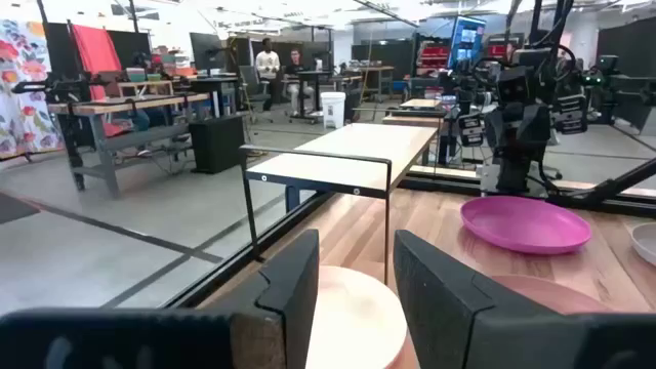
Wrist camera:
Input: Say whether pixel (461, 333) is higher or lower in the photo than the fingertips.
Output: Lower
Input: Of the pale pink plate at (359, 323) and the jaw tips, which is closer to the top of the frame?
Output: The jaw tips
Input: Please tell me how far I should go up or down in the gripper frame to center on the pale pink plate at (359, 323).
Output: Down 22.0 cm
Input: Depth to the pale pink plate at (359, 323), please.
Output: ~37.9 cm
